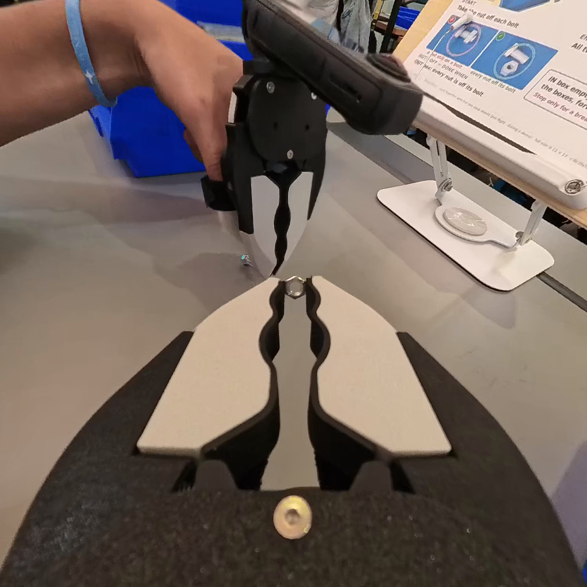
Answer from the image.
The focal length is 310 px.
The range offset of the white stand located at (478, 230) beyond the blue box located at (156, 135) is seven centimetres.
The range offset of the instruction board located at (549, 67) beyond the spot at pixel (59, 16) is eight centimetres.
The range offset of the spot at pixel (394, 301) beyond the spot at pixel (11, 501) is sixteen centimetres.
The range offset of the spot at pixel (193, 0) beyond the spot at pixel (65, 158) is thirty-nine centimetres.
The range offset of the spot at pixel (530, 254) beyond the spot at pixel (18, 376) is twenty-two centimetres.
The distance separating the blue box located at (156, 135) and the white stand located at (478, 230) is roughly forty-two centimetres.
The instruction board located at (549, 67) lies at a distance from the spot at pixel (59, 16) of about thirty-nine centimetres.
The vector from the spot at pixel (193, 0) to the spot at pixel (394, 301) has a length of ninety-one centimetres.
